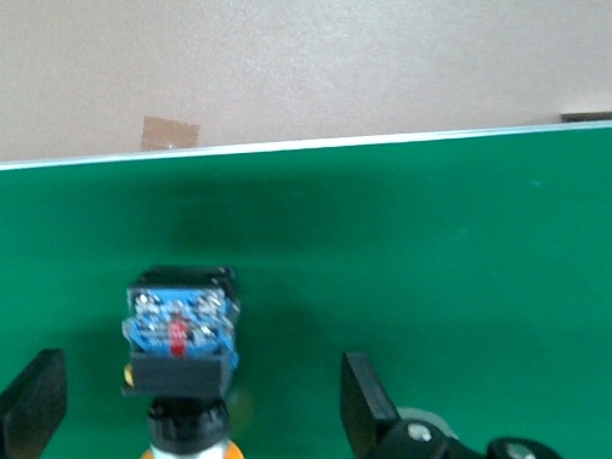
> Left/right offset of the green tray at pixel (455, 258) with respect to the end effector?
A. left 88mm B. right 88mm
B.
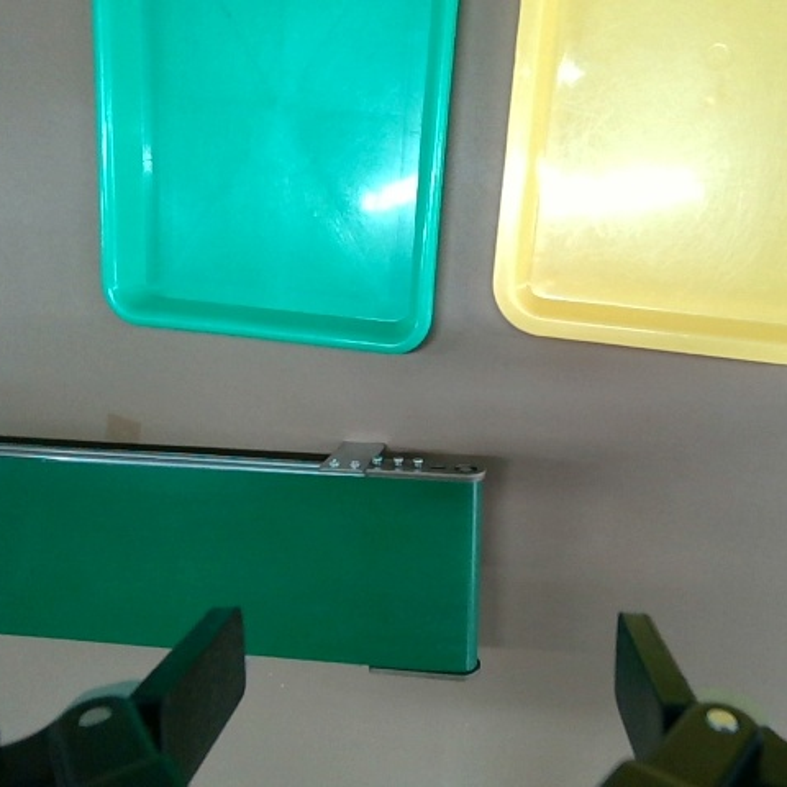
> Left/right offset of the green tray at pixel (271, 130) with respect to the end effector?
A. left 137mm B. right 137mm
A.
